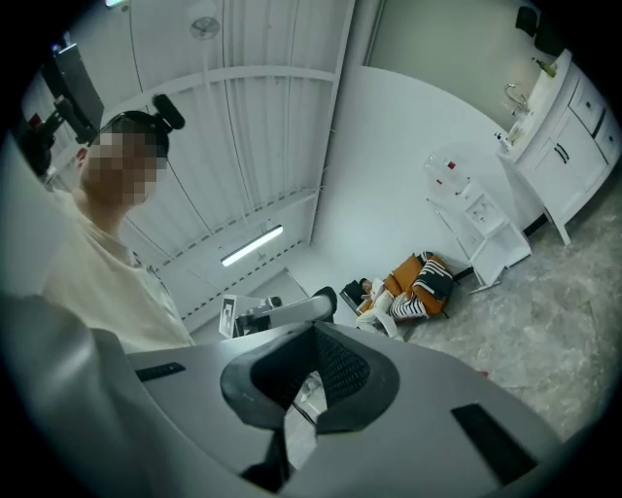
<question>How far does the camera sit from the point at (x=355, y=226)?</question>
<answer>2901 mm.</answer>
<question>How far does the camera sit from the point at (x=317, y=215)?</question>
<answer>3813 mm.</answer>
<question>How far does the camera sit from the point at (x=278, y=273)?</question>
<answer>4269 mm.</answer>
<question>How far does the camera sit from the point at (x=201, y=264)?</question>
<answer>2347 mm.</answer>
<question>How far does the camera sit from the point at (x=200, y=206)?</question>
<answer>1645 mm.</answer>
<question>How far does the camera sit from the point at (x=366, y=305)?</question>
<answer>2740 mm.</answer>
